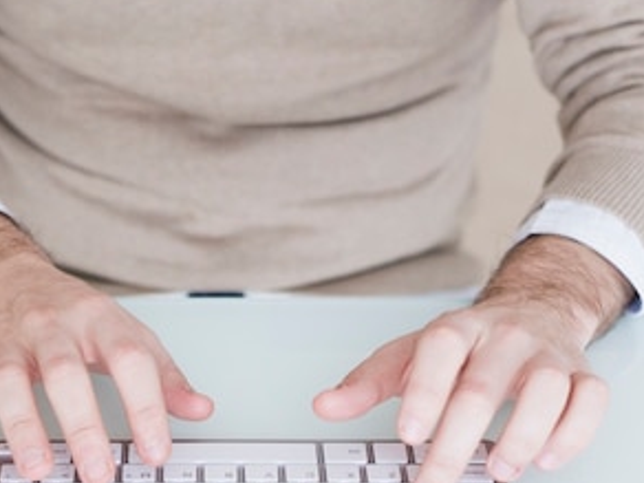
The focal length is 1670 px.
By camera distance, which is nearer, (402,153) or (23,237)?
(23,237)

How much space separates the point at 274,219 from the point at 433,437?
1.83 ft

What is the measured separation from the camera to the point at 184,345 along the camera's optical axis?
0.95 metres

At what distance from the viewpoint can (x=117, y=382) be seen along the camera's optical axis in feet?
2.72

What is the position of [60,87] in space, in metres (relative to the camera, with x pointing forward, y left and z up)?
(1.34, 0.21, 0.12)

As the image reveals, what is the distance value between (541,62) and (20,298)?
52 centimetres

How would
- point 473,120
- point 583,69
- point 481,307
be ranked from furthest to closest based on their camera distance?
point 473,120, point 583,69, point 481,307

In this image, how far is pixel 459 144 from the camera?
145 cm

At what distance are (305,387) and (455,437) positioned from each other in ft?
0.46

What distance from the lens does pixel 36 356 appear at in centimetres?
87

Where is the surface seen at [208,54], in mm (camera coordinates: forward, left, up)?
(1303, 89, 146)

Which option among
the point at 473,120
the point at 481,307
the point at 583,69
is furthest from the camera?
the point at 473,120

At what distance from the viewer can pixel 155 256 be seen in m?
1.37

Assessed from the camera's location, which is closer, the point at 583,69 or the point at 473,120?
the point at 583,69

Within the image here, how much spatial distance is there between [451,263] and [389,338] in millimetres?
493

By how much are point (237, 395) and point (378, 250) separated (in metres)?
0.51

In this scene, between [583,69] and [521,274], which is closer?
[521,274]

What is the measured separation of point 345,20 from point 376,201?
0.17m

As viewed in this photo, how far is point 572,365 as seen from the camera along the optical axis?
887mm

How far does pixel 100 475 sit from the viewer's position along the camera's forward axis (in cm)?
78

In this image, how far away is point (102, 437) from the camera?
80cm

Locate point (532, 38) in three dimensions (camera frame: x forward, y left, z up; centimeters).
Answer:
(130, -16, 16)

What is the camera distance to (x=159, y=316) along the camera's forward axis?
974 mm
